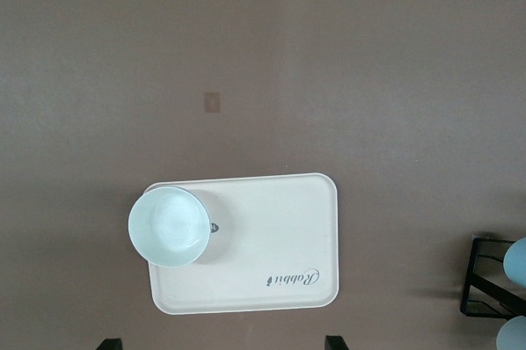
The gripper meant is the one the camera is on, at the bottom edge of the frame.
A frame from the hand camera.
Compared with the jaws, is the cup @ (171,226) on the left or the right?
Left for the cup @ (171,226).

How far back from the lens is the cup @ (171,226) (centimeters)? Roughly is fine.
It's about 54 centimeters away.

